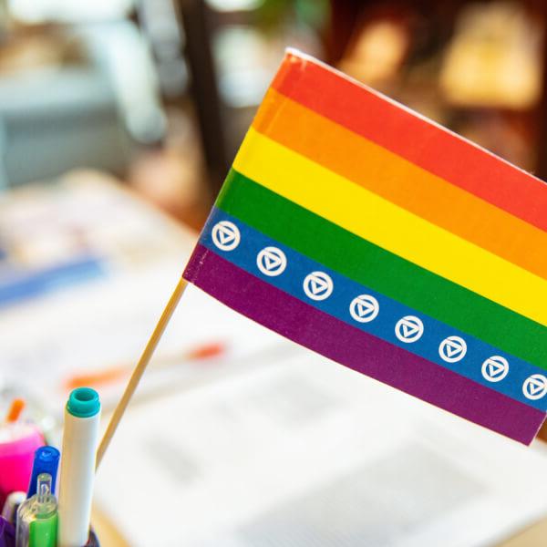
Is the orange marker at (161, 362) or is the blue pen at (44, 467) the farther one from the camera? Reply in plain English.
The orange marker, by depth.

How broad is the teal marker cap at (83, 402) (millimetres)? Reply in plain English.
Best guess: 11 millimetres.

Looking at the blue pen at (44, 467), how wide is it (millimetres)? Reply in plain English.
Approximately 9 millimetres.

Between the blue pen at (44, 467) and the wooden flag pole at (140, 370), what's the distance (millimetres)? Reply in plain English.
Somewhere around 58 millimetres.

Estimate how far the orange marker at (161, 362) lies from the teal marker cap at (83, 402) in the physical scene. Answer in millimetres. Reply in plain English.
About 359 millimetres apart.

